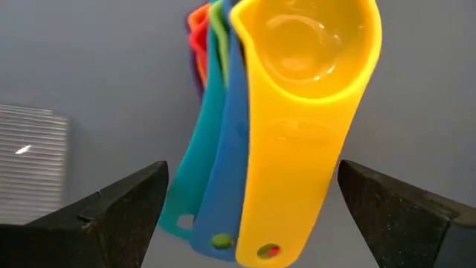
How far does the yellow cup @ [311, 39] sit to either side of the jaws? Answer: right: 1.9 cm
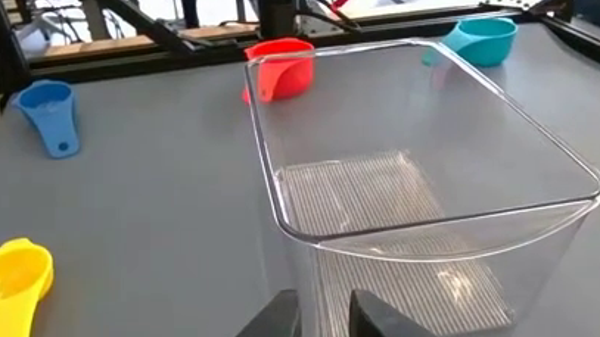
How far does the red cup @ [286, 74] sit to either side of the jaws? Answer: left: 1.4 cm
